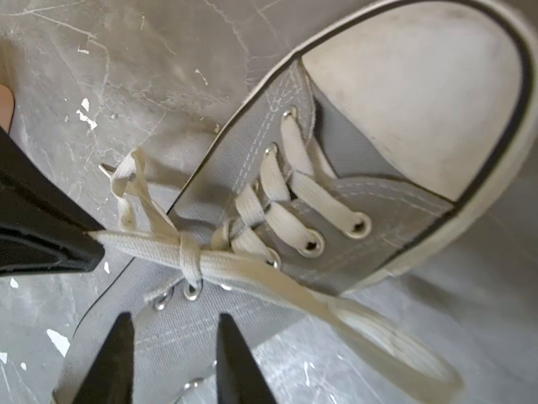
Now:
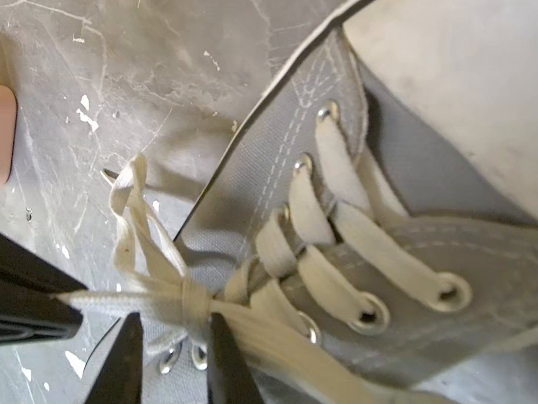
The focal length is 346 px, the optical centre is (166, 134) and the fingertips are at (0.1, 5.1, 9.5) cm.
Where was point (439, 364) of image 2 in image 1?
[353, 277]
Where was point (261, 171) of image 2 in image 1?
[240, 158]
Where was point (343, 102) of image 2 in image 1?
[300, 106]
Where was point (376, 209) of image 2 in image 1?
[318, 175]
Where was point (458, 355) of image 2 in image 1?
[365, 269]
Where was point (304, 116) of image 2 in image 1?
[273, 117]
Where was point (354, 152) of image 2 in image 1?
[305, 138]
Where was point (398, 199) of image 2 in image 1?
[331, 168]
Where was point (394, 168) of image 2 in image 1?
[329, 148]
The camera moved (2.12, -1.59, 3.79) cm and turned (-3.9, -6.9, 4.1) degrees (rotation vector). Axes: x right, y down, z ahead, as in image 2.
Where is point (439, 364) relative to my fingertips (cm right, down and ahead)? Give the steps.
In image 1: (353, 277)
Lens distortion: small
With the camera's turn undone = (353, 277) rotated by (3.9, 6.9, -4.1) degrees = (415, 244)
Disparity in y = 244 - 364 = -120 px
Pixels from centre = 244 - 134 = 110 px
Depth = (focal length * move down - pixels from centre * move ahead) / disparity = (346 * (-1.59) - 110 * 3.79) / (-120) = (-550.14 - 416.9) / (-120) = -967.04 / (-120) = 8.1 cm
Right of the camera ~ 6.4 cm
Down from the camera ~ 5.0 cm
From the fingertips = (right, down, depth) - fingertips = (6.4, 5.0, 8.1) - (0.1, 5.1, 9.5) = (6.3, -0.1, -1.4) cm
Between the fingers? no
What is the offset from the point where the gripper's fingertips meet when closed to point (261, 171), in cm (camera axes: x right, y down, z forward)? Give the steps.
In image 1: (240, 158)
Lens distortion: small
With the camera's turn undone = (240, 158) rotated by (3.9, 6.9, -4.1) degrees = (285, 128)
Disparity in y = 128 - 171 = -43 px
Pixels from centre = 128 - 134 = -6 px
Depth = (focal length * move down - pixels from centre * move ahead) / disparity = (346 * (-1.59) - (-6) * 3.79) / (-43) = (-550.14 - (-22.74)) / (-43) = -527.4 / (-43) = 12.3 cm
Right of the camera = (x - centre x) * depth / focal length = (261 - 166) * 12.3 / 346 = 3.4 cm
Down from the camera = (y - centre y) * depth / focal length = (171 - 134) * 12.3 / 346 = 1.3 cm
From the fingertips = (right, down, depth) - fingertips = (3.4, 1.3, 12.3) - (0.1, 5.1, 9.5) = (3.3, -3.8, 2.8) cm
Between the fingers? no
